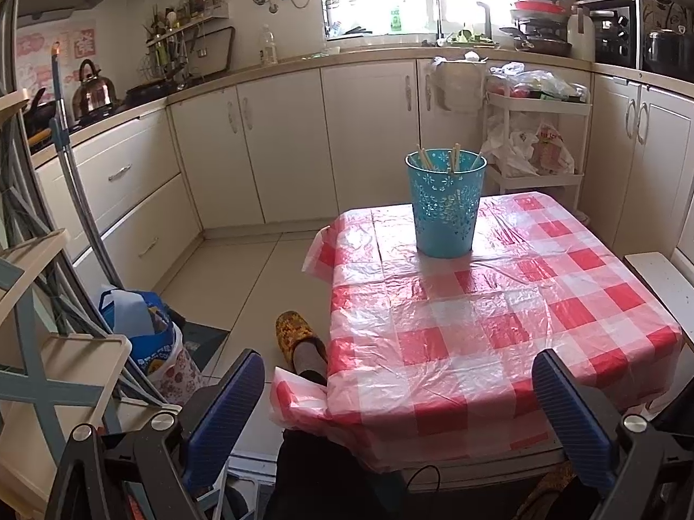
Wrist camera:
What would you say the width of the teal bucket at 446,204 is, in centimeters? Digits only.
10.9
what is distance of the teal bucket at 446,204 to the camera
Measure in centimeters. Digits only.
50.3
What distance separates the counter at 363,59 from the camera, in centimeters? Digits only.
111.0
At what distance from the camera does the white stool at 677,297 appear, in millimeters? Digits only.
644
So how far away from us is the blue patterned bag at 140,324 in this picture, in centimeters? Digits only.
58.4
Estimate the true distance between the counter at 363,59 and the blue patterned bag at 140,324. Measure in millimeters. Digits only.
1151
